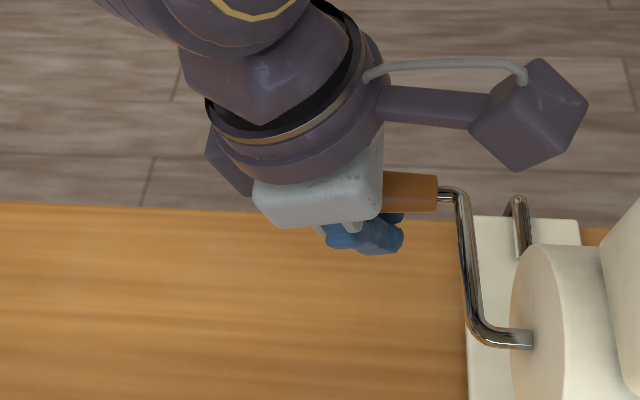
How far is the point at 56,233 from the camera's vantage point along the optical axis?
40.9cm

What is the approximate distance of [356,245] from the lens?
0.23 metres

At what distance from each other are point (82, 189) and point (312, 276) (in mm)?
1148

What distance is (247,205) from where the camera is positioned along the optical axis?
4.257 ft

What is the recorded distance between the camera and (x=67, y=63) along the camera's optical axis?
159.0 cm

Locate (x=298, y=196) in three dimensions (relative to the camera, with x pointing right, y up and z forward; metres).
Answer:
(-0.008, 0.001, 0.201)

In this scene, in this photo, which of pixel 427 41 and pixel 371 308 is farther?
pixel 427 41

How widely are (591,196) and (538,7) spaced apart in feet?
2.10

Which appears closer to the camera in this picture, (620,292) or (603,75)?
(620,292)

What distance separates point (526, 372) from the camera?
0.21 metres

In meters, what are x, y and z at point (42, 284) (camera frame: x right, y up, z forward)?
(-0.200, -0.061, 0.388)

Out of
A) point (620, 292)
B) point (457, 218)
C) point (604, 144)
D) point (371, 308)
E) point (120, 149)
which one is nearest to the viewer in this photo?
point (620, 292)

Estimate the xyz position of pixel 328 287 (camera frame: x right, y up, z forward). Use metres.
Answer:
(0.006, -0.060, 0.371)

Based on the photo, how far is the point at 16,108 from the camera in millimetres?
1513

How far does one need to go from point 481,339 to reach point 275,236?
0.706ft

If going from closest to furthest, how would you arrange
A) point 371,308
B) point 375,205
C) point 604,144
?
point 375,205
point 371,308
point 604,144

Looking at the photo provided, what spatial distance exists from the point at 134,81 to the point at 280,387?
1373 mm

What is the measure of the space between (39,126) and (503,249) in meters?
1.44

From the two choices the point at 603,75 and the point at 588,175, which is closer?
the point at 588,175

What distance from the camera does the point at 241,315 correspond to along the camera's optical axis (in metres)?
0.36

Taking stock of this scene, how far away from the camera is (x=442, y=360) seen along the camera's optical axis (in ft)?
1.12

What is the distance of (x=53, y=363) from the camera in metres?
0.36

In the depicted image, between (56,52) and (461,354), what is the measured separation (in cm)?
164.1
